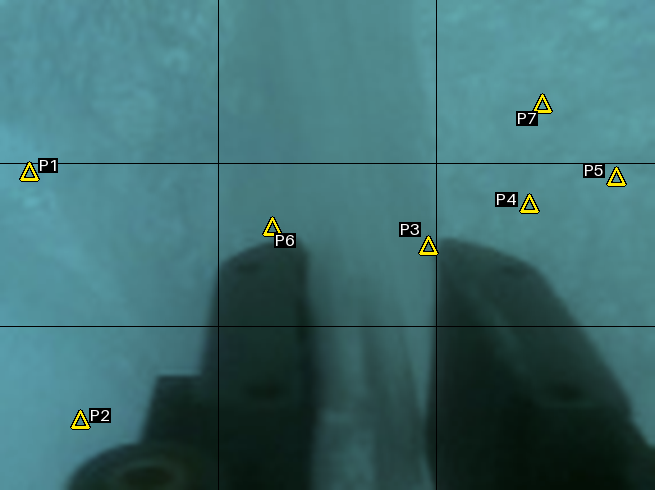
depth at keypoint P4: 12.4cm
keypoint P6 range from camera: 12.3cm
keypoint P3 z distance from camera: 11.9cm
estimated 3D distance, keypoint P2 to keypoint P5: 7.1cm
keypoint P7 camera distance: 12.7cm
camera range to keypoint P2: 11.4cm
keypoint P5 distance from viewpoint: 12.4cm
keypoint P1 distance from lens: 12.6cm
